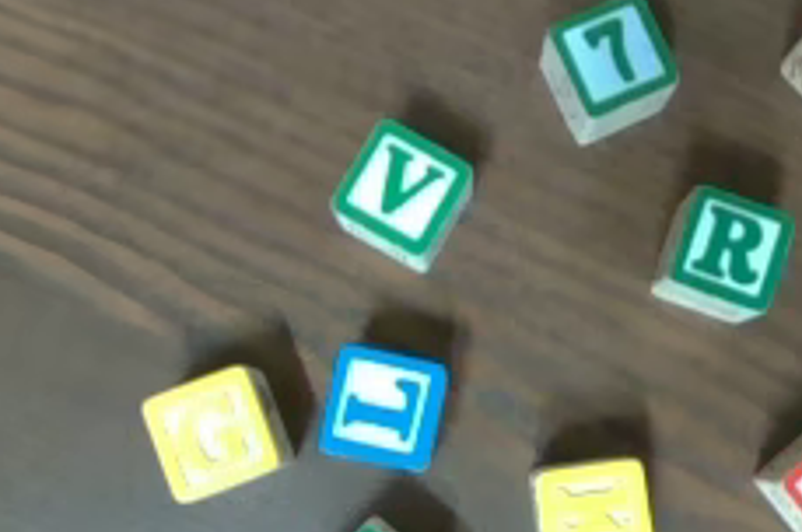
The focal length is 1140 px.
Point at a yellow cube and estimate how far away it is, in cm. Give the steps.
Pixel: (597, 526)
Opposite edges: (541, 527), (649, 512)
Size in pixels = sqrt((649 - 541)^2 + (527 - 512)^2) = 109 px
Physical size: about 3.0 cm
Depth = focal length * physical size / size in pixels = 1140 * 3.0 / 109 = 31.4 cm
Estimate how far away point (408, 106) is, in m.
0.351
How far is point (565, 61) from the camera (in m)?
0.323
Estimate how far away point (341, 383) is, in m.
0.313
